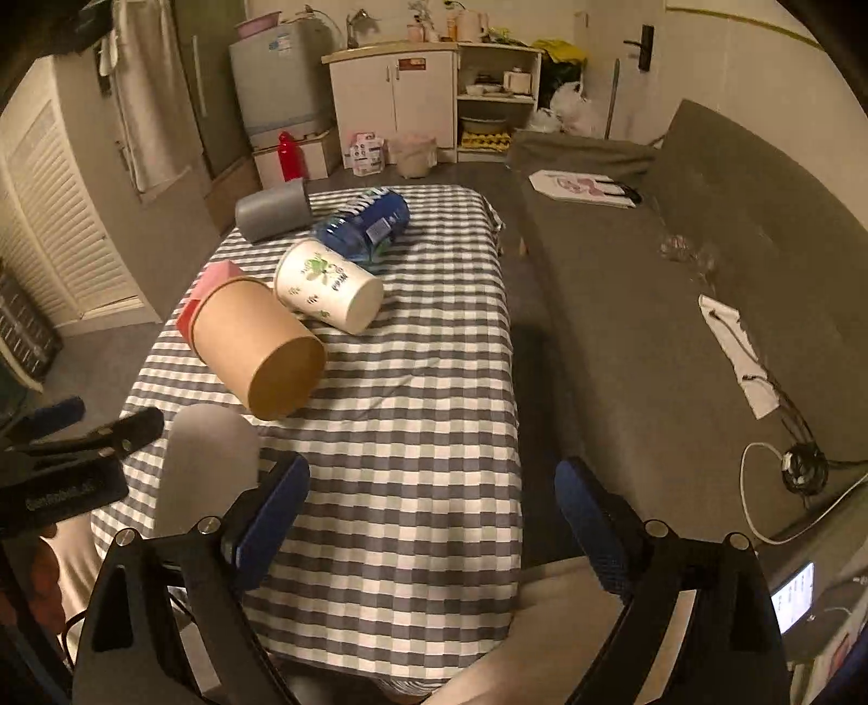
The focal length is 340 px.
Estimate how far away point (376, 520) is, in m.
0.19
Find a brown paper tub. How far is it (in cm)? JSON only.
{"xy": [266, 358], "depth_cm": 19.2}
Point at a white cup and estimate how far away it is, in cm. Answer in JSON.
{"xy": [314, 280], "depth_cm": 25.4}
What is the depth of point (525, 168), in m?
0.97
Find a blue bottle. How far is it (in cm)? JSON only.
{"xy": [366, 229], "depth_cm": 30.4}
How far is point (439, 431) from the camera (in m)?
0.23
